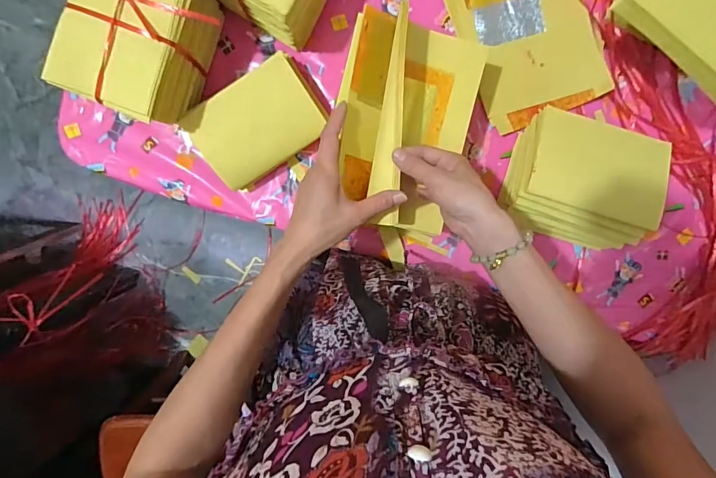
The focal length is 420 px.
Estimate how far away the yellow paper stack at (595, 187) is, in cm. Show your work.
Edges: (509, 164), (664, 210)
Real size: about 21.2 cm
Size in pixels = sqrt((664 - 509)^2 + (210 - 164)^2) = 162 px
Depth = focal length * real size / size in pixels = 420 * 21.2 / 162 = 55.0 cm
